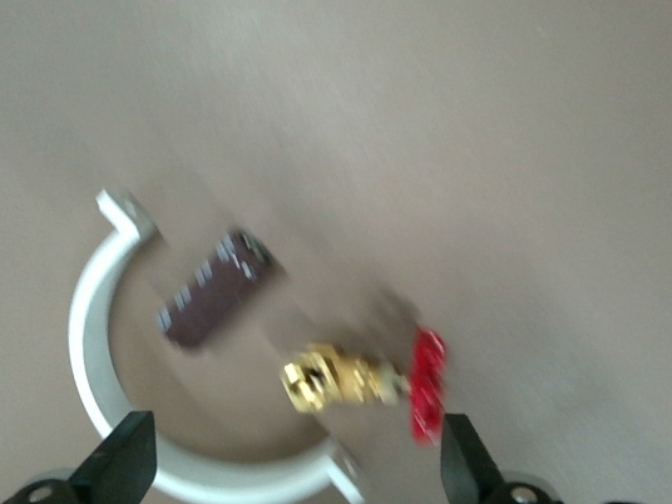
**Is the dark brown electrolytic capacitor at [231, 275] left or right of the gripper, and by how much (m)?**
0.038 metres left.

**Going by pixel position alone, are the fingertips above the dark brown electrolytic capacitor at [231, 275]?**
No.

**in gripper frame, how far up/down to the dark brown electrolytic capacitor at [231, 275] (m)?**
0.046 metres up.

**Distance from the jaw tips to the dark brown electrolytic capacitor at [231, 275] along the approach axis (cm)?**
8.0 centimetres.

